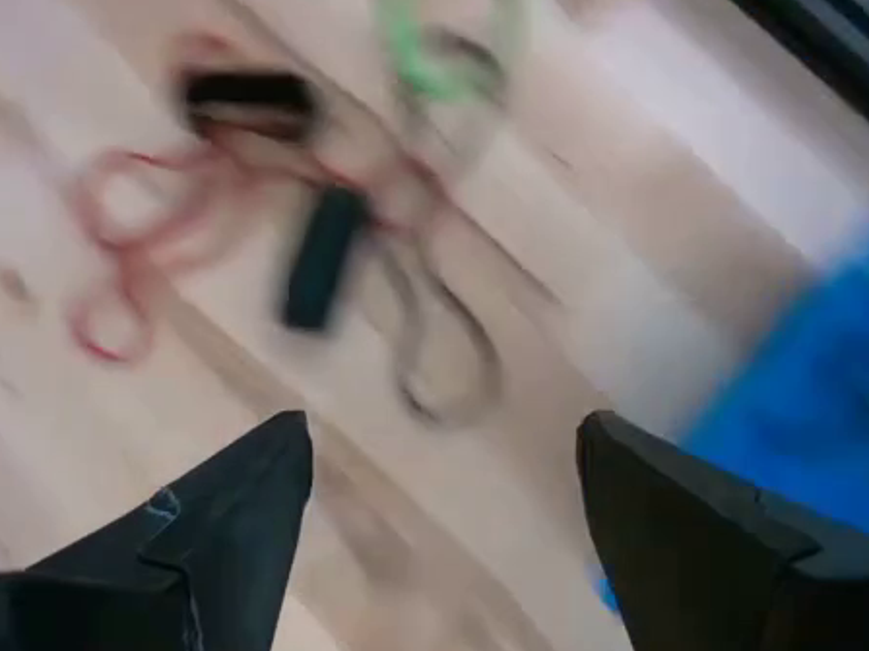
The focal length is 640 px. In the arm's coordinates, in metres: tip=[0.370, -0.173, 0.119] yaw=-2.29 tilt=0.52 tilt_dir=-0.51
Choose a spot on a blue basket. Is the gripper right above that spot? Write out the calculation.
Blue basket: pixel (866, 417)
Where the gripper would land: (465, 433)
Gap right in the image ≈ 0.138 m
Gap up in the image ≈ 0.004 m
Image right, in the arm's axes = (cos(yaw), sin(yaw)) = (cos(-2.29), sin(-2.29)) = (-0.659, -0.752)
Image up, in the arm's axes = (-sin(yaw), cos(yaw)) = (0.752, -0.659)
Move = gap right × image right + gap up × image up = 0.138 × (-0.659, -0.752) + 0.004 × (0.752, -0.659) = (-0.088, -0.106) m
Target = tip + move = (0.370, -0.173) + (-0.088, -0.106) = (0.282, -0.279) m
Length of the move = √((-0.088)² + (-0.106)²) = 0.138 m
Lined up (within 0.02 m)? 0.138 ≥ 0.02, so no
